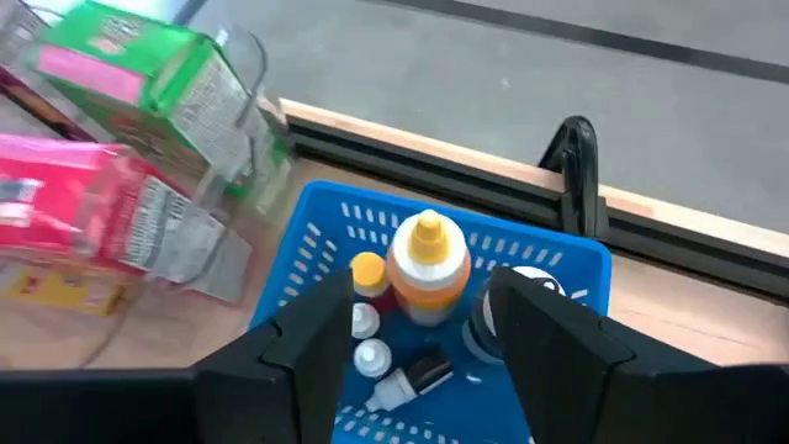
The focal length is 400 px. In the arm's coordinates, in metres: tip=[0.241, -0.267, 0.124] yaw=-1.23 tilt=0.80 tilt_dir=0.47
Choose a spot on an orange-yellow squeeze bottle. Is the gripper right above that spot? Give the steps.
Orange-yellow squeeze bottle: at (428, 264)
Spot straight below the gripper: (441, 348)
Offset right in the picture ≈ -0.002 m
Offset up in the picture ≈ 0.020 m
Picture right, in the arm's axes = (cos(yaw), sin(yaw)) = (cos(-1.23), sin(-1.23)) = (0.334, -0.942)
Picture up, in the arm's axes = (-sin(yaw), cos(yaw)) = (0.942, 0.334)
Move = offset right × picture right + offset up × picture up = -0.002 × (0.334, -0.942) + 0.020 × (0.942, 0.334) = (0.018, 0.009) m
New position = tip + move = (0.241, -0.267) + (0.018, 0.009) = (0.259, -0.258) m
Length of the move = √(0.018² + 0.009²) = 0.02012 m
Lined up (within 0.02 m)? 0.02012 ≥ 0.02, so no
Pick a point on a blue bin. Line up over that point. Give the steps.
Blue bin: at (310, 222)
Spot straight below the gripper: (441, 348)
Offset right in the picture ≈ -0.066 m
Offset up in the picture ≈ 0.060 m
Picture right, in the arm's axes = (cos(yaw), sin(yaw)) = (cos(-1.23), sin(-1.23)) = (0.334, -0.942)
Picture up, in the arm's axes = (-sin(yaw), cos(yaw)) = (0.942, 0.334)
Move = offset right × picture right + offset up × picture up = -0.066 × (0.334, -0.942) + 0.060 × (0.942, 0.334) = (0.034, 0.082) m
New position = tip + move = (0.241, -0.267) + (0.034, 0.082) = (0.275, -0.185) m
Length of the move = √(0.034² + 0.082²) = 0.089 m
Lined up before moving (within 0.02 m)? 0.089 ≥ 0.02, so no
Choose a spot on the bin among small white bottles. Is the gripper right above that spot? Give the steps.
Bin among small white bottles: at (366, 339)
Spot straight below the gripper: (441, 348)
Offset right in the picture ≈ -0.040 m
Offset up in the picture ≈ 0.005 m
Picture right, in the arm's axes = (cos(yaw), sin(yaw)) = (cos(-1.23), sin(-1.23)) = (0.334, -0.942)
Picture up, in the arm's axes = (-sin(yaw), cos(yaw)) = (0.942, 0.334)
Move = offset right × picture right + offset up × picture up = -0.040 × (0.334, -0.942) + 0.005 × (0.942, 0.334) = (-0.009, 0.039) m
New position = tip + move = (0.241, -0.267) + (-0.009, 0.039) = (0.232, -0.228) m
Length of the move = √((-0.009)² + 0.039²) = 0.040 m
Lined up (within 0.02 m)? 0.040 ≥ 0.02, so no
